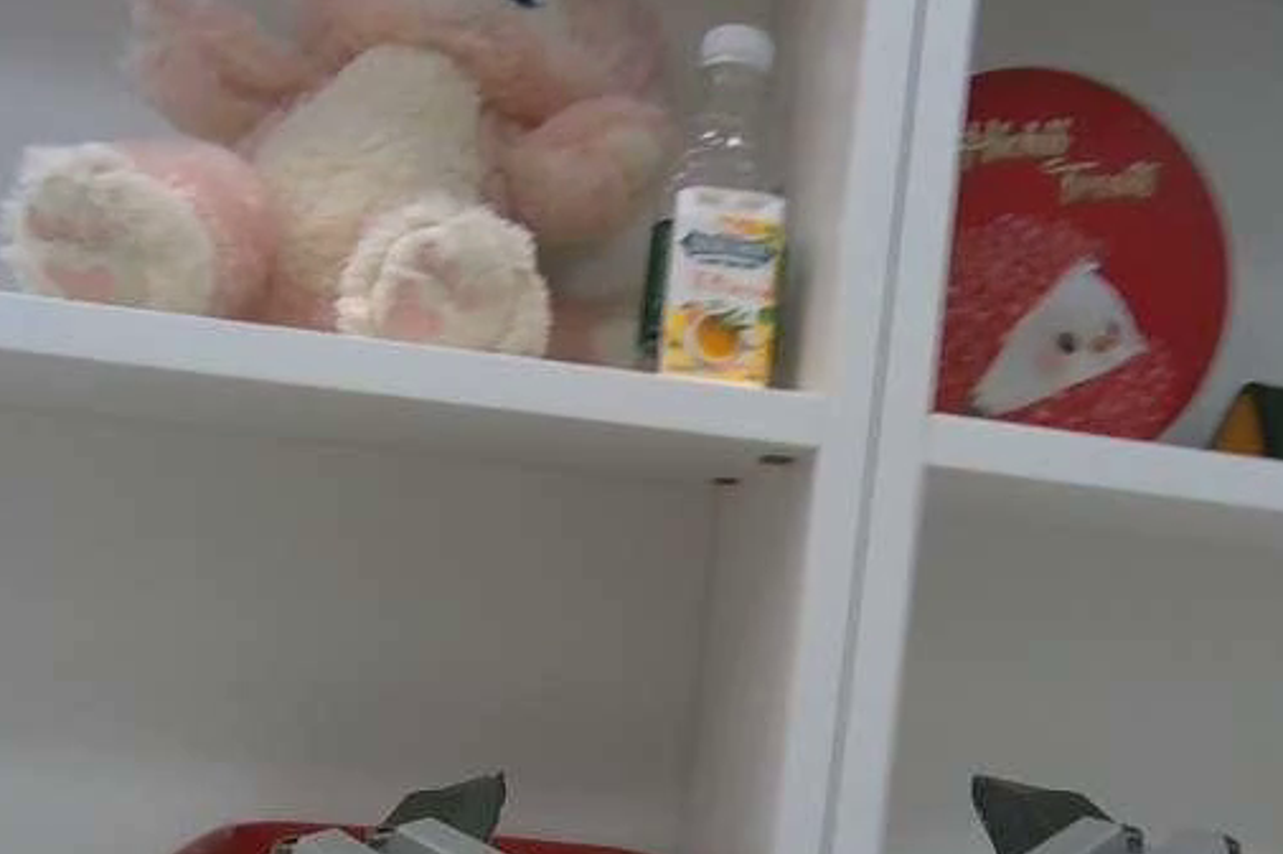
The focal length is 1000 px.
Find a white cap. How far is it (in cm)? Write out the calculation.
Location: (730, 44)
Edges: (703, 42), (774, 51)
Apparent size = sqrt((774 - 703)^2 + (51 - 42)^2) = 72 px
Physical size: about 3.2 cm
Depth = focal length * physical size / apparent size = 1000 * 3.2 / 72 = 44.4 cm
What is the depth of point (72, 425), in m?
0.538
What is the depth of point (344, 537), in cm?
55.5
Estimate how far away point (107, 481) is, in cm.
54.0
